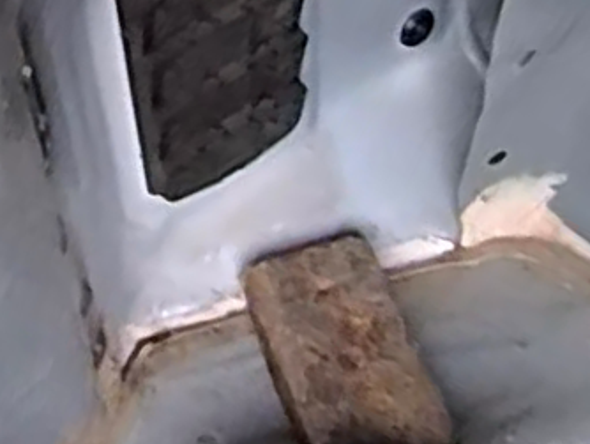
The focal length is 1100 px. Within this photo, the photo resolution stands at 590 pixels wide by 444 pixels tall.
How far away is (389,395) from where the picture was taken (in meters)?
0.552

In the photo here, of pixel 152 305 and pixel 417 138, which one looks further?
pixel 417 138

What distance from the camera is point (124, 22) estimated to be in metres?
0.484

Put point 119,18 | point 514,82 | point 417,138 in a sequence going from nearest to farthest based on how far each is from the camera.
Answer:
point 119,18, point 514,82, point 417,138

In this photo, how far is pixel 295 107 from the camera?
585mm

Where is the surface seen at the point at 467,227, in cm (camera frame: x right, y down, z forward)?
(10.0, 0.3, 64.7)

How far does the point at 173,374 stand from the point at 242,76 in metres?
0.171

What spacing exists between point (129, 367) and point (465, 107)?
26.2 centimetres

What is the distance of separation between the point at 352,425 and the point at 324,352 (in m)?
0.044

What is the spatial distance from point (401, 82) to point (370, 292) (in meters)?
0.146

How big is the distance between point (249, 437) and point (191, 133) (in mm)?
165

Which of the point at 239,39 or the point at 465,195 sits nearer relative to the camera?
the point at 239,39

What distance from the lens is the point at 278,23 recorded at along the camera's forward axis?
1.762 feet

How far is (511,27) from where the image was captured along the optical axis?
509mm

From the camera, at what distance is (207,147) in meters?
0.557

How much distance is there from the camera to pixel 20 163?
0.394 meters

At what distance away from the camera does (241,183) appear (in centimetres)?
62.9

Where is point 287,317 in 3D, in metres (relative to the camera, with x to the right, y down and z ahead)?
(-0.004, 0.050, 0.581)

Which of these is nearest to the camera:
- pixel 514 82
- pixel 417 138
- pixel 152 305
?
pixel 514 82

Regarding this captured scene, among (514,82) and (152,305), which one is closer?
(514,82)

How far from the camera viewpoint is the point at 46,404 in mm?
502

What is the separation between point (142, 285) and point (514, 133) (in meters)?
0.217

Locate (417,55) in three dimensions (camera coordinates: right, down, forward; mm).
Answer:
(74, -100, 676)
